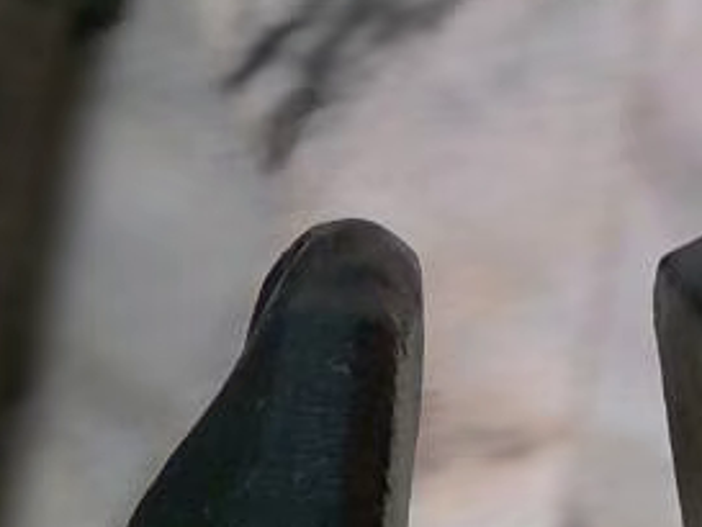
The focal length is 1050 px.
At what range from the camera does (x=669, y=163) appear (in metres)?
0.69

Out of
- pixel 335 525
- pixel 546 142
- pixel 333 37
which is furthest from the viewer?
pixel 333 37

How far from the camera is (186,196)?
2.874 ft

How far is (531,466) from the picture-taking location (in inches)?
28.60

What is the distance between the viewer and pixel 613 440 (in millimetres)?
700

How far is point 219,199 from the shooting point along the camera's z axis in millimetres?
861

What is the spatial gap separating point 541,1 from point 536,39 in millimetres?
29

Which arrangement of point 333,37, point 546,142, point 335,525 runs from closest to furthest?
point 335,525 < point 546,142 < point 333,37

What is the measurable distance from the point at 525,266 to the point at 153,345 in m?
0.33

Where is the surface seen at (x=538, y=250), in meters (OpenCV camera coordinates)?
(0.133, -0.009, 0.731)

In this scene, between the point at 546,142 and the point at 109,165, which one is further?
the point at 109,165

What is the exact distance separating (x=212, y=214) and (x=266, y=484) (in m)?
0.81

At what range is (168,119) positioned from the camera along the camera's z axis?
35.01 inches

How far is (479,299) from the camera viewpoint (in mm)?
751

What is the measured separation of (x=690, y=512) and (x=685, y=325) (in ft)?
0.06

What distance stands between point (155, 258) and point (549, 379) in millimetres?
350

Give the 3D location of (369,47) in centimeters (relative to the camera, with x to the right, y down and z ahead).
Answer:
(1.4, -16.8, 80.9)

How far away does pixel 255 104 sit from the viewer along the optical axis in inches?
33.55

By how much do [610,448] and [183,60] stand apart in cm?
47.0

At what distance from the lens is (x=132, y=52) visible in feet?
2.99

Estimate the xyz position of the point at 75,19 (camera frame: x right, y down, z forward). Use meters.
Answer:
(-0.219, -0.196, 0.857)
